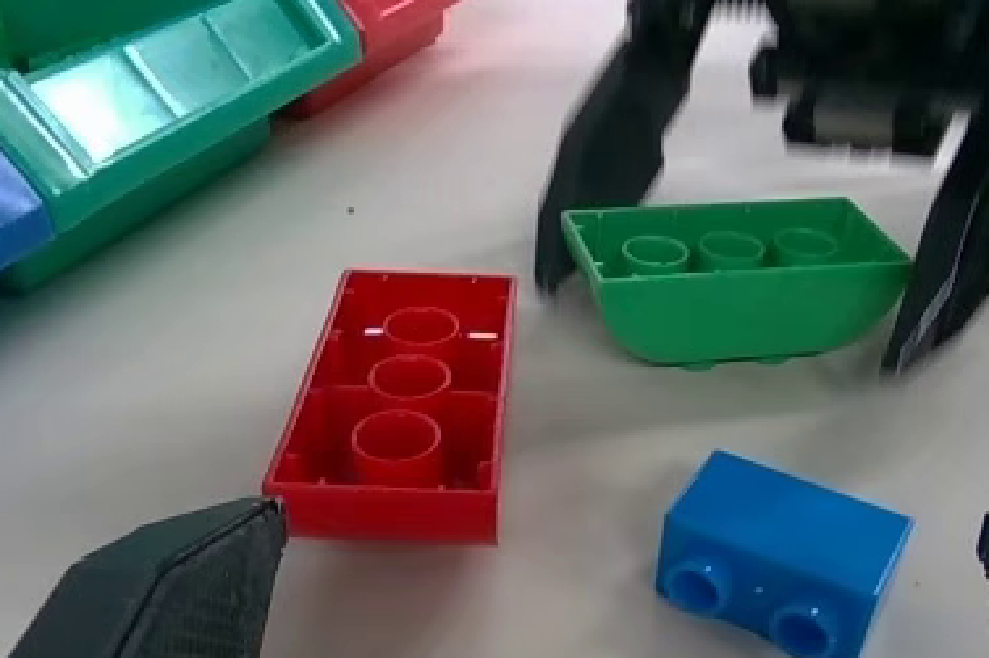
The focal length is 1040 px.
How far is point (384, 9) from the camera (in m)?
0.29
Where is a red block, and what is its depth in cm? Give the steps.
Position in the image: (386, 457)
Edges: (298, 399), (502, 413)
Size in the image = √((502 - 298)² + (413 - 399)²) = 204 px
Real size ≈ 3.1 cm
Distance from the camera = focal length · real size / size in the image = 1040 · 3.1 / 204 = 15.8 cm
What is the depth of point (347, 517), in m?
0.14
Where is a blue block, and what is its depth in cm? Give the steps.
Position in the image: (783, 557)
Edges: (671, 513), (879, 599)
Size in the image = √((879 - 671)² + (599 - 513)²) = 225 px
Real size ≈ 3.1 cm
Distance from the camera = focal length · real size / size in the image = 1040 · 3.1 / 225 = 14.3 cm
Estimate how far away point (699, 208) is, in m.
0.21
